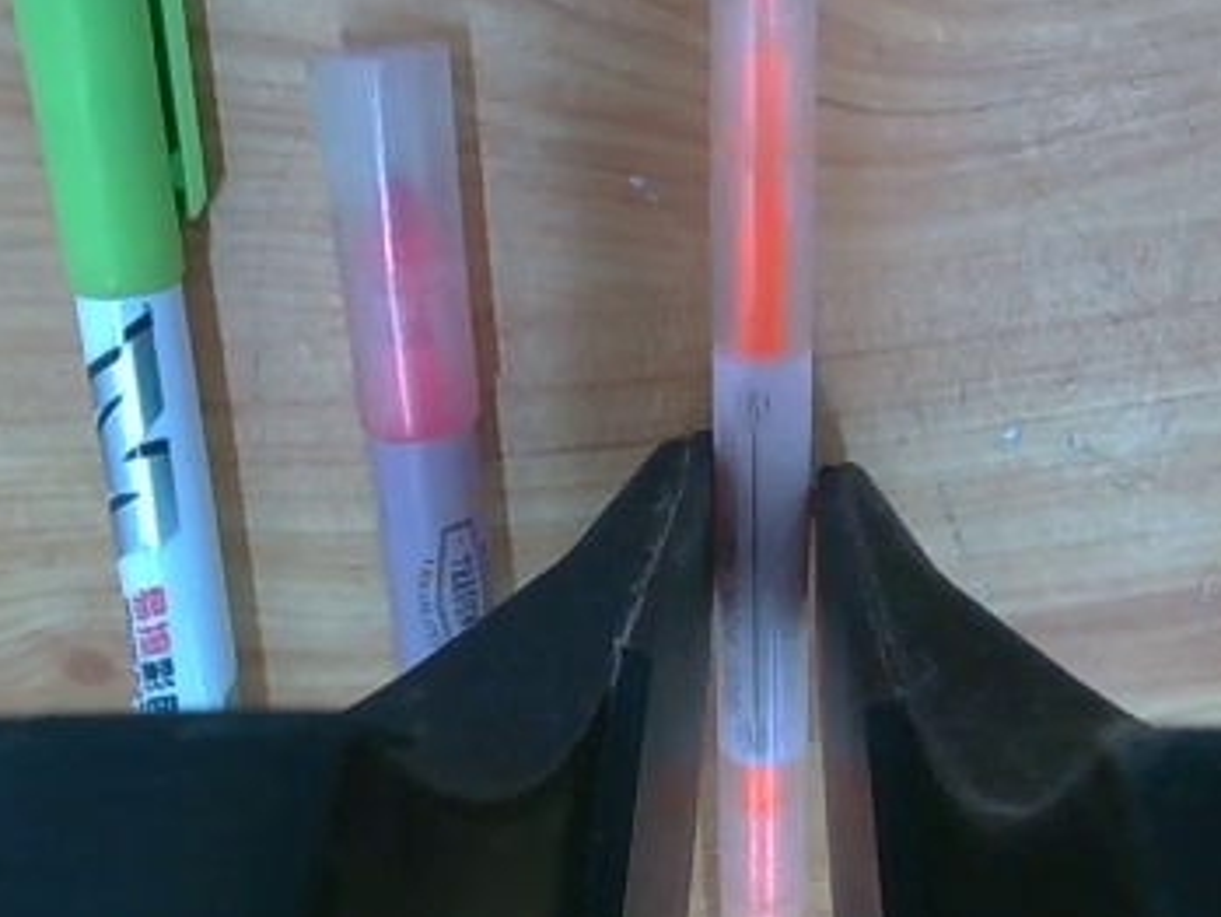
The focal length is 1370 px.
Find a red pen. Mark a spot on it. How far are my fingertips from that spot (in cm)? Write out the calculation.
Where the fingertips would meet: at (756, 476), depth ≈ 14.9 cm
Red pen: at (411, 348), depth ≈ 13.4 cm
Forward = object depth − fingertip depth = 13.4 − 14.9 = -1.5 cm
Right of the fingertips ≈ -3.4 cm
Down from the fingertips ≈ -1.4 cm
Straight-line distance = √(forward² + right² + down²) = √((-1.5)² + (-3.4)² + (-1.4)²) = 4.0 cm
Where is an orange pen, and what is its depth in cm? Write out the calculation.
Location: (764, 85)
Edge pixels: (711, 435), (813, 435)
Size in the image = 813 − 711 = 102 px
True size ≈ 1.0 cm
Distance from the camera = focal length × true size ÷ size in the image = 1370 × 1.0 ÷ 102 = 13.4 cm
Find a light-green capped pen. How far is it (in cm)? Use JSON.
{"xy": [113, 295], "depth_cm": 13.2}
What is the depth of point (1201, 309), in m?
0.15
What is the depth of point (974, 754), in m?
0.07
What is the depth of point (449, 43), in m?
0.14
